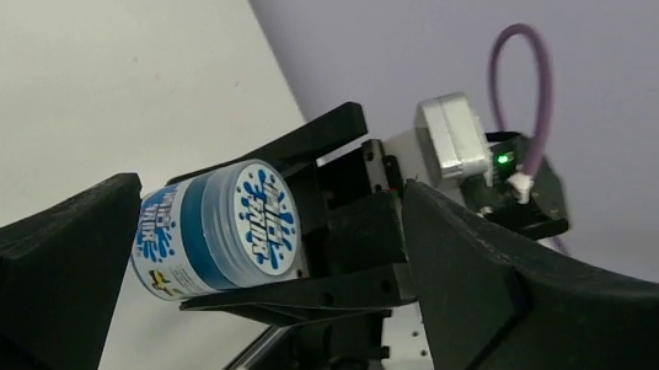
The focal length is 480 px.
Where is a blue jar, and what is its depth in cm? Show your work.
Location: (218, 230)
Edges: (201, 175), (225, 288)
Size in pixels = √((225 − 201)² + (288 − 175)²) = 116 px
Real size ≈ 5.8 cm
Distance = focal length × real size / size in pixels = 480 × 5.8 / 116 = 24.0 cm
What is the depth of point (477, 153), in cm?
22.8
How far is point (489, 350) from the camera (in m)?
0.084
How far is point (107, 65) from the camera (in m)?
0.608
